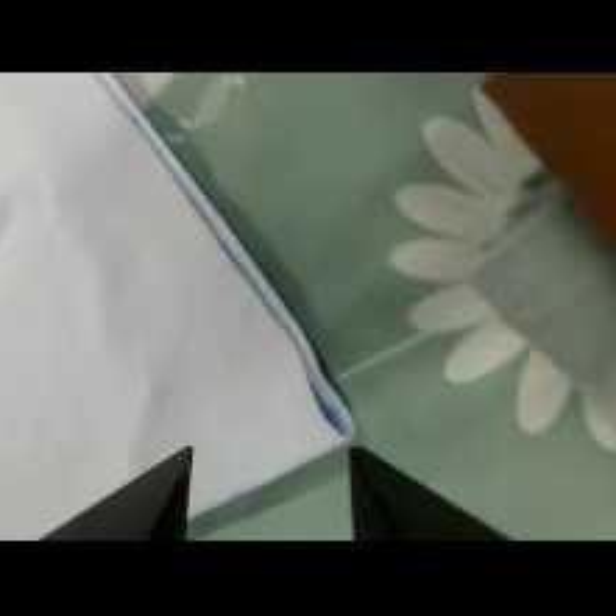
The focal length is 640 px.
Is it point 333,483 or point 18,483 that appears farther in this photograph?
point 18,483

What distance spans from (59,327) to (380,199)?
0.202 meters

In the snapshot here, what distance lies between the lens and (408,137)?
0.212 metres

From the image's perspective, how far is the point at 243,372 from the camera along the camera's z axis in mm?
273

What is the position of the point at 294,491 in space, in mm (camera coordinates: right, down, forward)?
(-6, 81, 278)

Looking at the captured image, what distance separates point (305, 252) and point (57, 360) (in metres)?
0.180

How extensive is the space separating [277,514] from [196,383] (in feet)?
0.231

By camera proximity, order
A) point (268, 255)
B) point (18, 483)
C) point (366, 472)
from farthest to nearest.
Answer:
point (18, 483)
point (268, 255)
point (366, 472)

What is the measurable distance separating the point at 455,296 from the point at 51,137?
204 mm

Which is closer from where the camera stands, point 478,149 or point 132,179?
point 478,149

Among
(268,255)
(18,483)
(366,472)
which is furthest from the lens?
(18,483)

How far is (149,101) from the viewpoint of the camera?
0.862 feet

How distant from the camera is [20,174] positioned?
31.9 centimetres

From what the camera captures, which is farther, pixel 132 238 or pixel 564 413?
pixel 132 238

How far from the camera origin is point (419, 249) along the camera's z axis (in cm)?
21.7

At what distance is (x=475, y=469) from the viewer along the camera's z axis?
229 mm

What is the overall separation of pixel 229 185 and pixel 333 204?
0.151 ft

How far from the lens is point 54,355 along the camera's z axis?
345 millimetres

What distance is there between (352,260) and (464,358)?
52mm

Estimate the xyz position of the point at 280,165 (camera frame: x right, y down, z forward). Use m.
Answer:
(-0.010, -0.053, 0.240)

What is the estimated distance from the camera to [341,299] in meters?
0.239

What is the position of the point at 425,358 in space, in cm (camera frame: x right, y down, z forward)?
(4.1, 1.8, 22.8)

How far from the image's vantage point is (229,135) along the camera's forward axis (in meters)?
0.249
